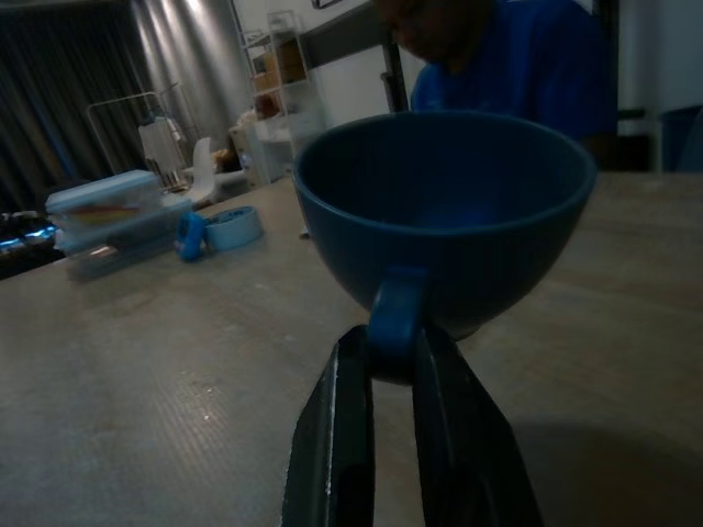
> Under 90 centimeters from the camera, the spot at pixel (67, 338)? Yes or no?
yes
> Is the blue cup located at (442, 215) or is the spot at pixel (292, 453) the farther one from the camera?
the blue cup located at (442, 215)
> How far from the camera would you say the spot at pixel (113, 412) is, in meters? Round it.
0.33 meters
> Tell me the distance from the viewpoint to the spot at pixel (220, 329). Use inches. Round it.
16 inches
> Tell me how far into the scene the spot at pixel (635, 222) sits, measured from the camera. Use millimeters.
414 millimeters
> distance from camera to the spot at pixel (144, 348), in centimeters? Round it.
42 centimeters
